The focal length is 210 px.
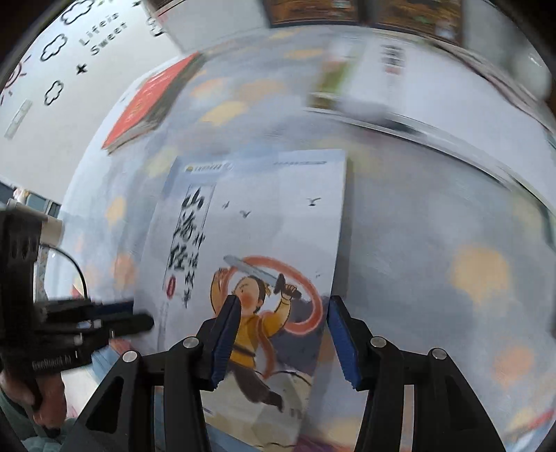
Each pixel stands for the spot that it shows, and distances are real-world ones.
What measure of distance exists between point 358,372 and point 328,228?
0.09 metres

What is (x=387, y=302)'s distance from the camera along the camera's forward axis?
11.4 cm

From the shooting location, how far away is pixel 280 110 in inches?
7.00

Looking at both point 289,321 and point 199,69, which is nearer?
point 289,321

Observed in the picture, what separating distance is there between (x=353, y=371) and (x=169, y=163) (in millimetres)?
246

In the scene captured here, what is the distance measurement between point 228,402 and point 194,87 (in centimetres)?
39.1

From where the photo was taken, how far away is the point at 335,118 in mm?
158

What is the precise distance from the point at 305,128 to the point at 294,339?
6.40 inches

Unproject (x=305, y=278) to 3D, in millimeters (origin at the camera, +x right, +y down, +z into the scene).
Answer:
(16, 21, 130)

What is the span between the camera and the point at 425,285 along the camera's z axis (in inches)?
4.29

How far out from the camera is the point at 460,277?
4.00 inches

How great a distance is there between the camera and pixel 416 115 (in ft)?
0.39

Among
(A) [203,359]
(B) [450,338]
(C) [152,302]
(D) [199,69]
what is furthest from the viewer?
(D) [199,69]

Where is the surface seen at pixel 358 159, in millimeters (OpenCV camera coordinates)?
(58, -63, 142)

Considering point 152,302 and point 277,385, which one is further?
point 152,302

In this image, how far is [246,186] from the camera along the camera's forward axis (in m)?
0.16

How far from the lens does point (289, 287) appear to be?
13.2cm

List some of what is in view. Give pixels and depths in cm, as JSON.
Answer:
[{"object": "red book", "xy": [146, 104], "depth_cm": 24.8}]
